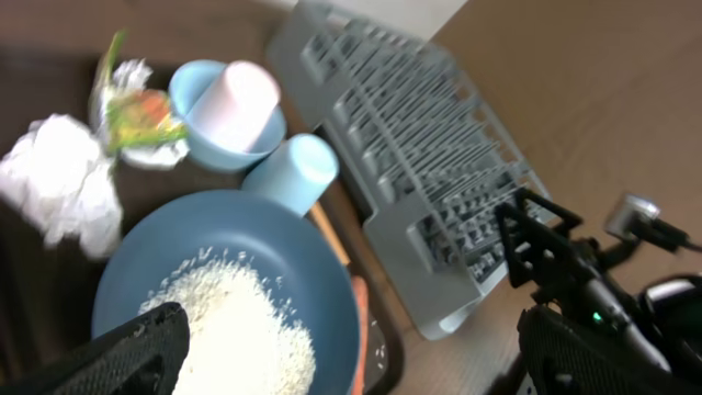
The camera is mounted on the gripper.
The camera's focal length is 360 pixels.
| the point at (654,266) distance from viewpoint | 74.6 cm |
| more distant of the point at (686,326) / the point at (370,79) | the point at (370,79) |
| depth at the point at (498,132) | 80.4 cm |
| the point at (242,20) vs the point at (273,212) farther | the point at (242,20) |
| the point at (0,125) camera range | 26.1 cm |
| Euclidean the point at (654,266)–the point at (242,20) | 92.8 cm |
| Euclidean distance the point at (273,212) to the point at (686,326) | 36.7 cm |
